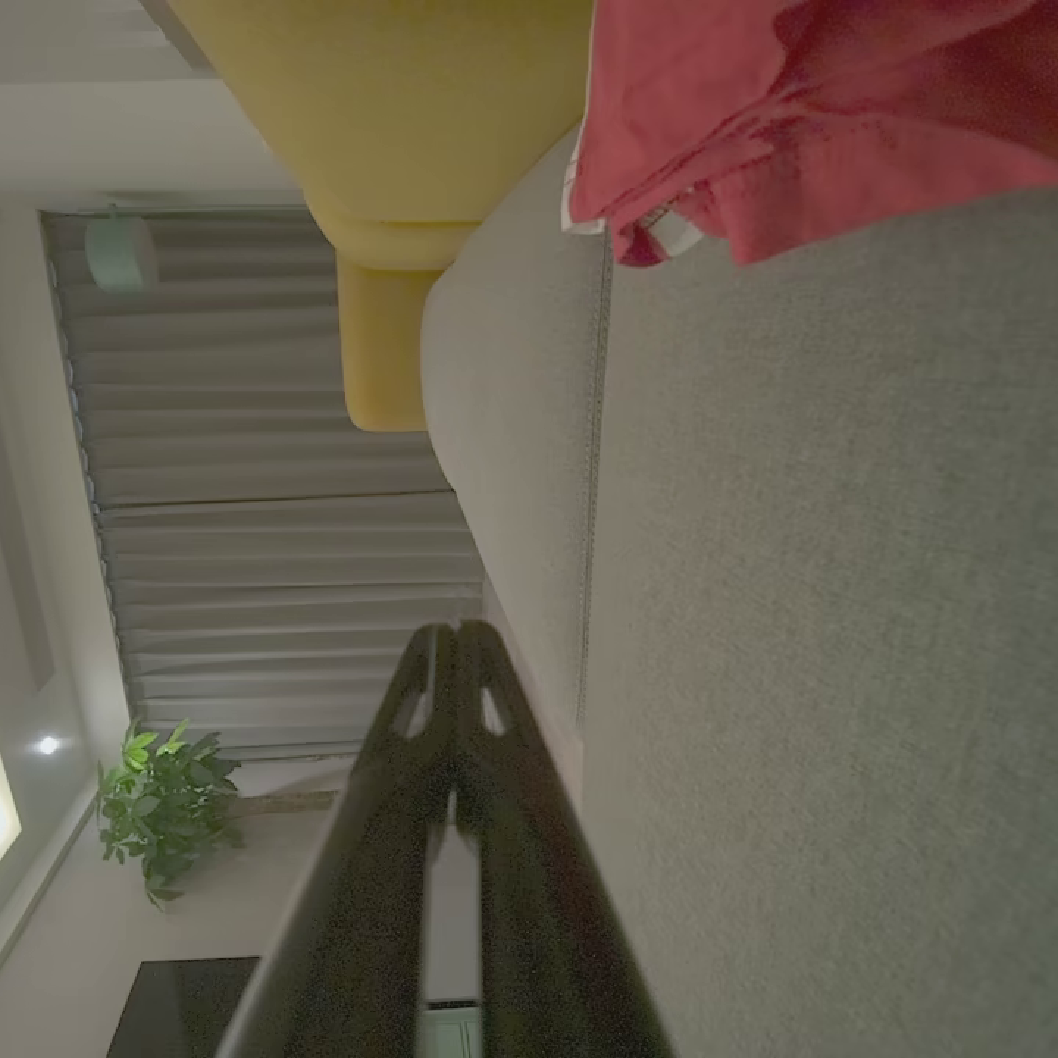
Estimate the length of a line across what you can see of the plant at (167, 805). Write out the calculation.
Physical size ≈ 62.8 cm
Opposite edges: (123, 751), (205, 852)
Size in pixels = √((205 - 123)² + (852 - 751)²) = 130 px
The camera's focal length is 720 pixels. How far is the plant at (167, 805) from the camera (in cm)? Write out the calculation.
Depth = focal length · physical size / size in pixels = 720 · 62.8 / 130 = 347.8 cm
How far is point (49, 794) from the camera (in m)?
3.685
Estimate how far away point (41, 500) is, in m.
3.613
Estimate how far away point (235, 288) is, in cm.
345.6
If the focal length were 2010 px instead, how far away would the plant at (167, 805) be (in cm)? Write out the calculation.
Depth = focal length · physical size / size in pixels = 2010 · 62.8 / 130 = 971.0 cm
